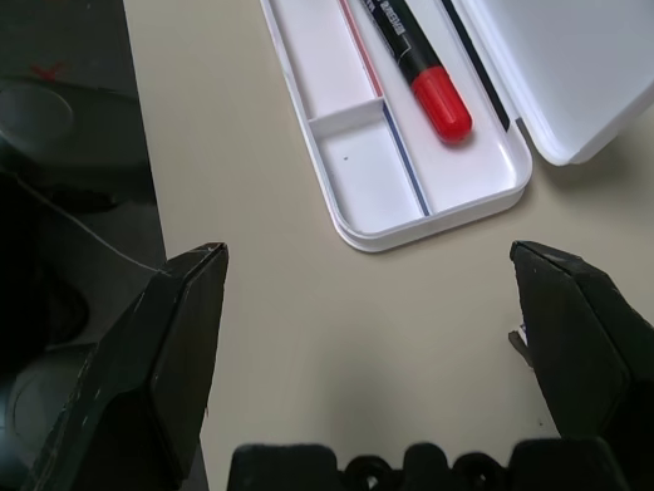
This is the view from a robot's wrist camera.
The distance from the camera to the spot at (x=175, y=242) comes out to 0.222 m.
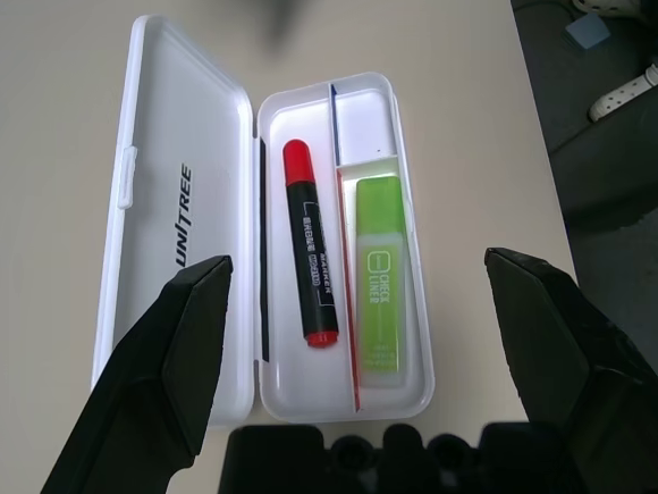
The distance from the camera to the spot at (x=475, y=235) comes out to 0.236 m.
